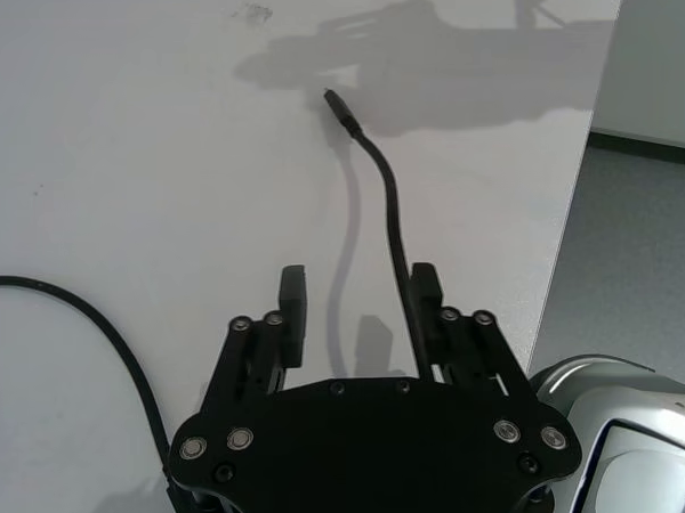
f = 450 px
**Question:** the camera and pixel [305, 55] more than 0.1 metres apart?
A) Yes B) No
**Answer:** A

